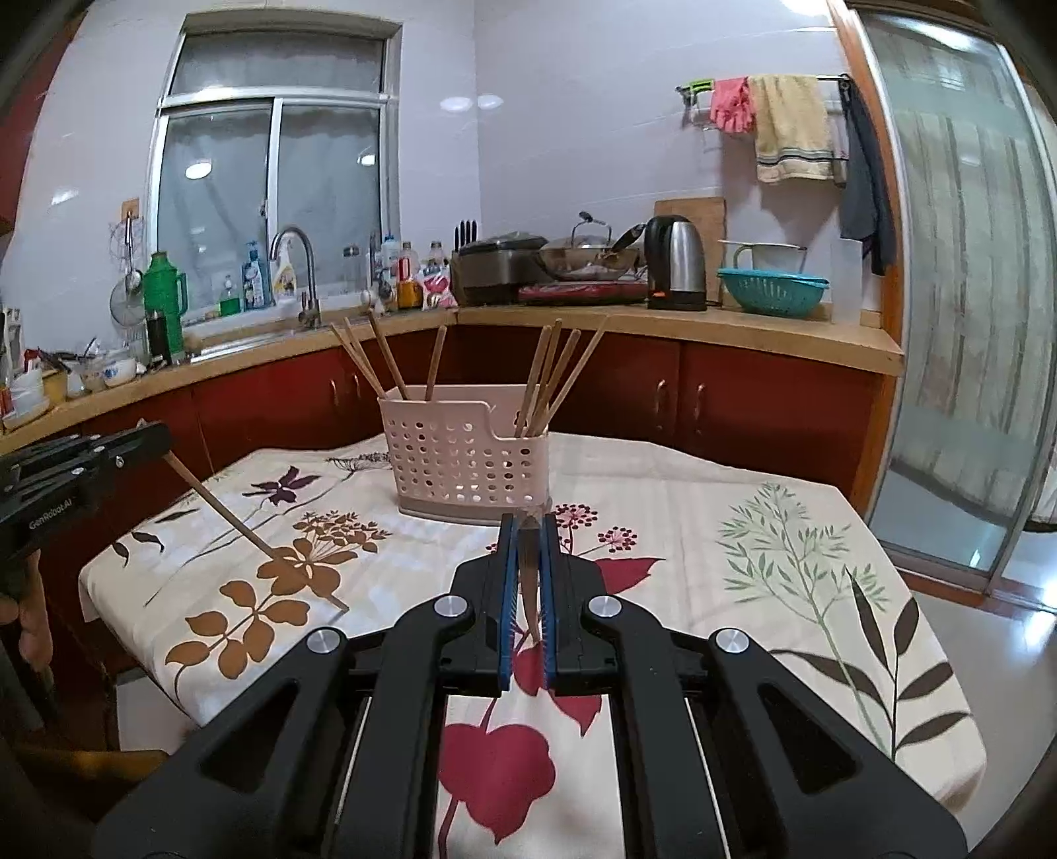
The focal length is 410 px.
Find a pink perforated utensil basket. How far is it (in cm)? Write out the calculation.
Location: (460, 466)
Edge pixels: (464, 386), (464, 523)
Apparent size = 523 - 386 = 137 px
Actual size: about 15.9 cm
Depth = focal length * actual size / apparent size = 410 * 15.9 / 137 = 47.6 cm
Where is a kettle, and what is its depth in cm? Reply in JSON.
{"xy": [673, 248], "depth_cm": 81.5}
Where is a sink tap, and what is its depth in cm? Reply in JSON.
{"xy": [310, 317], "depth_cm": 124.6}
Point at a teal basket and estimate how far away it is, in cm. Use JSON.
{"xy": [776, 293], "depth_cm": 78.5}
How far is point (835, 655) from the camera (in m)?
0.217
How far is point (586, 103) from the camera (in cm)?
121.0
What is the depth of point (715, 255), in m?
1.062
